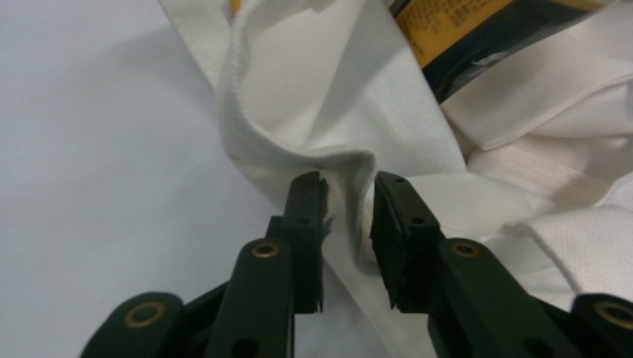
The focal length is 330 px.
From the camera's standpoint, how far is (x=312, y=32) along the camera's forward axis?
0.13m

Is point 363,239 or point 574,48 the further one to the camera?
point 574,48

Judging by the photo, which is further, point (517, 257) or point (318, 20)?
point (318, 20)

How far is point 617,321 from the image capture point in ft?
0.19

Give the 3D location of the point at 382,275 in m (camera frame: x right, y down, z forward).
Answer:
(0.019, 0.027, 0.091)

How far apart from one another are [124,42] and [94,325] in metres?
0.13

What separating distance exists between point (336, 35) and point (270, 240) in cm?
9.9

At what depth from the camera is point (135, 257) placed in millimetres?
141

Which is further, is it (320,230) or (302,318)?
(302,318)

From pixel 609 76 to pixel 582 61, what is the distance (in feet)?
0.04

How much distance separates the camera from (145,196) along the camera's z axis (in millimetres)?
148

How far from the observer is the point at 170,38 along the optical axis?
16.7cm

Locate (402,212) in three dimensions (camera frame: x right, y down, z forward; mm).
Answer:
(21, 8, 80)

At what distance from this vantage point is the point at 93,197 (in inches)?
5.56

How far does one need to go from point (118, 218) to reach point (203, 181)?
4.0 centimetres

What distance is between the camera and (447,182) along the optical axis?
0.10 metres

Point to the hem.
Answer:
[299,152]

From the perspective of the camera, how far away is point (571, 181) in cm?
17.3
